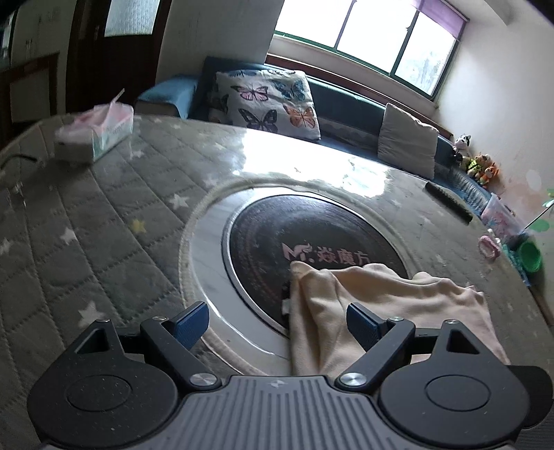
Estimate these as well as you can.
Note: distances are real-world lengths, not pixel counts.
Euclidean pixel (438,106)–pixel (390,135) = 1.41 metres
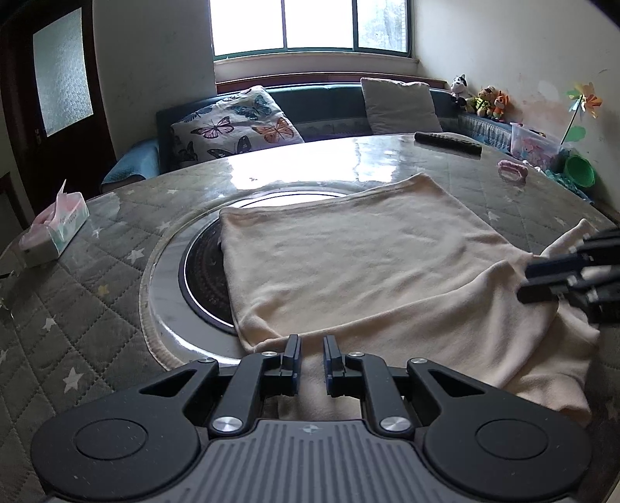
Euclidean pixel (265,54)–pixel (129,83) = 1.20 metres
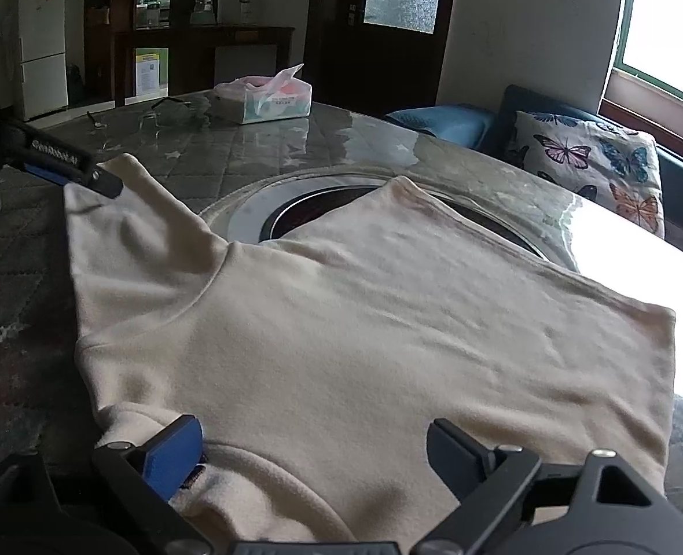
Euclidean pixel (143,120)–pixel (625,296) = 0.62 metres
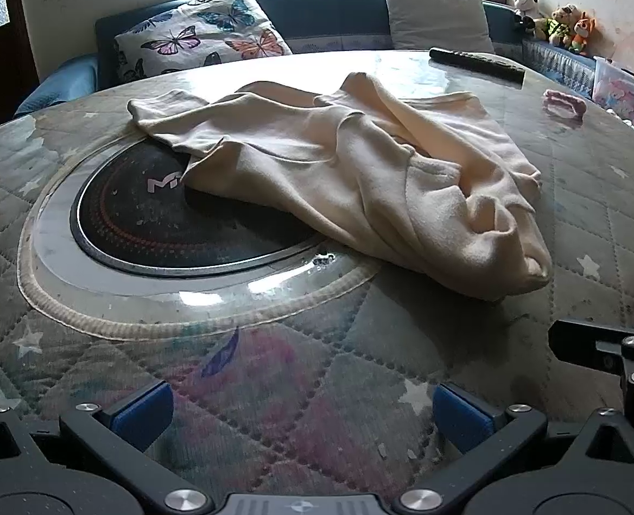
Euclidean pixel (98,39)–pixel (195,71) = 1.36 metres
